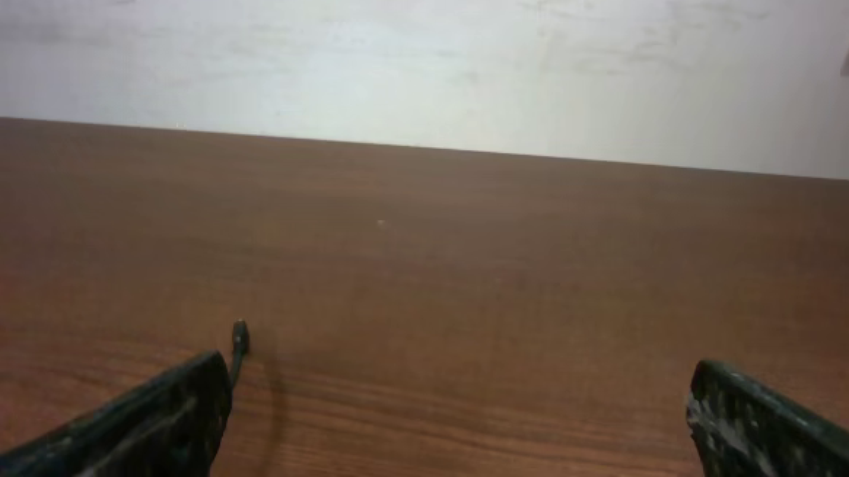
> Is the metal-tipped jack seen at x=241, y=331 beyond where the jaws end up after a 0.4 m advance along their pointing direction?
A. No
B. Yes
A.
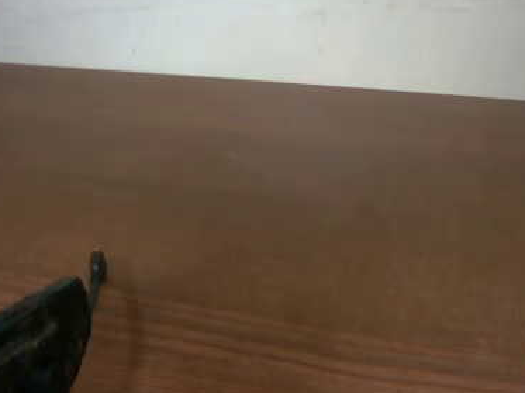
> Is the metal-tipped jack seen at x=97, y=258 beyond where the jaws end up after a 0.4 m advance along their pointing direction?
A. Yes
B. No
B.
